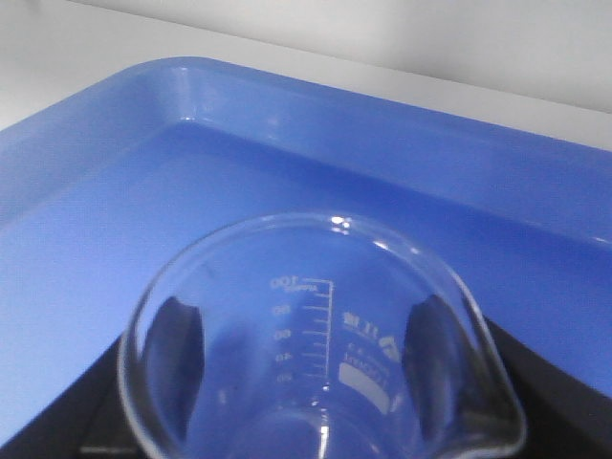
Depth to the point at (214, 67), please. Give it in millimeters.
Its depth is about 263 millimeters.
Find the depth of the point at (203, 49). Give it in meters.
About 0.359 meters.
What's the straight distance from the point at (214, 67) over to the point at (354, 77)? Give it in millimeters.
It's about 103 millimeters.
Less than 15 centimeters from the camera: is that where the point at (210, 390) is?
Yep.
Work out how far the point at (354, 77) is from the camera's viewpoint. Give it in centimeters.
It's 32.3 centimeters away.
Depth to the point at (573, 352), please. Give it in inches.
I'd say 6.5 inches.
